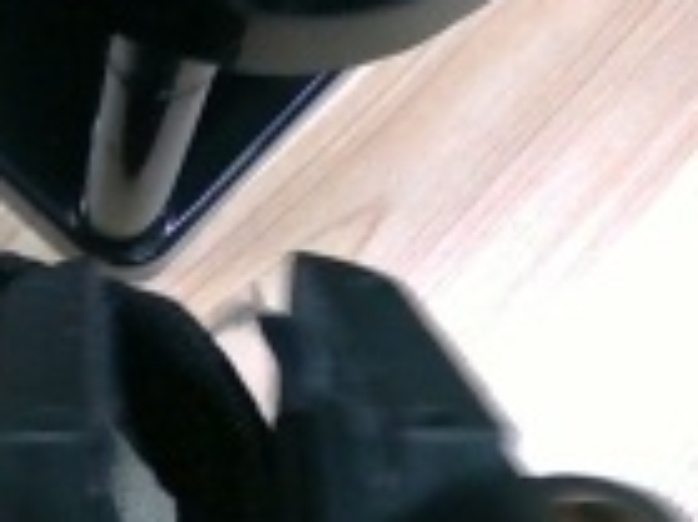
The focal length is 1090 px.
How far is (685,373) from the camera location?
24.8 cm

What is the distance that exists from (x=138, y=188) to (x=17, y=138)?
42 mm

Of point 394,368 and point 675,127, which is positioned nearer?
point 394,368

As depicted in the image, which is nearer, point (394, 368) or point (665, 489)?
point (394, 368)

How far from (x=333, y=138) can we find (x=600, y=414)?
8.0 centimetres

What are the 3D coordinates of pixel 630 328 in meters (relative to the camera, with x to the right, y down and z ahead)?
(0.058, 0.015, 0.248)

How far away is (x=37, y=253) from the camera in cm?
21.6

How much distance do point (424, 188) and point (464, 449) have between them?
16.0 centimetres

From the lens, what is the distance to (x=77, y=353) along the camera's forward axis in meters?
0.092

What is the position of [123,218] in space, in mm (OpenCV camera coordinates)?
(-42, -8, 198)

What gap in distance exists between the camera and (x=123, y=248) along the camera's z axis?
0.208 meters

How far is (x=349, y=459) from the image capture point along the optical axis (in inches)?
3.45

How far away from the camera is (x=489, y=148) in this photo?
25.1 centimetres

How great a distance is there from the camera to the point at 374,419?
88 millimetres

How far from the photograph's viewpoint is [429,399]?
9.1 cm

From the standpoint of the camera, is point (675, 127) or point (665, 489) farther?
point (675, 127)

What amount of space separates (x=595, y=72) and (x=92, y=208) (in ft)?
0.402

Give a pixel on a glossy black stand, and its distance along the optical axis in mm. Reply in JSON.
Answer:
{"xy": [12, 72], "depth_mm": 215}
